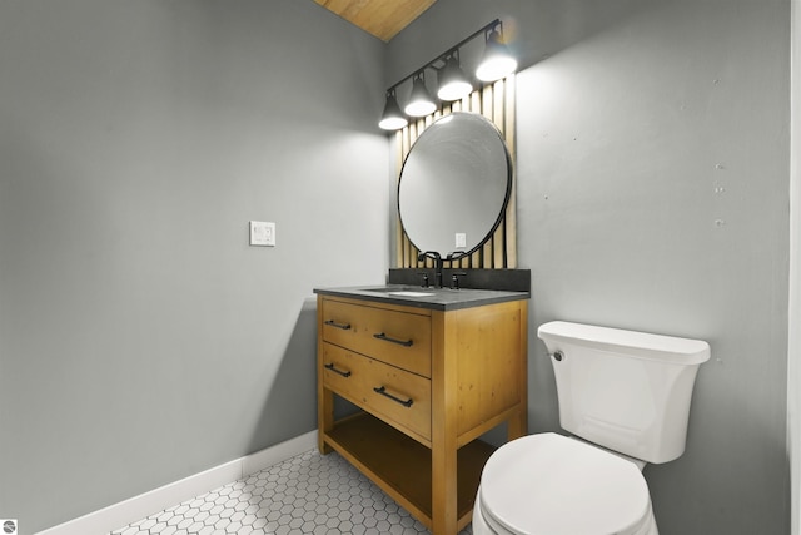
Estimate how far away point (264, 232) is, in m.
1.571
